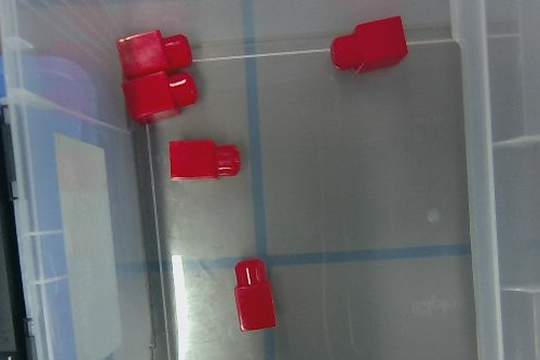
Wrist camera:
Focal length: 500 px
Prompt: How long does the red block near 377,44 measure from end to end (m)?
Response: 0.060 m.

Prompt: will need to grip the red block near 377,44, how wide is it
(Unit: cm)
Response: 3.6 cm.

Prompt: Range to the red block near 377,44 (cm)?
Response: 40.1 cm.

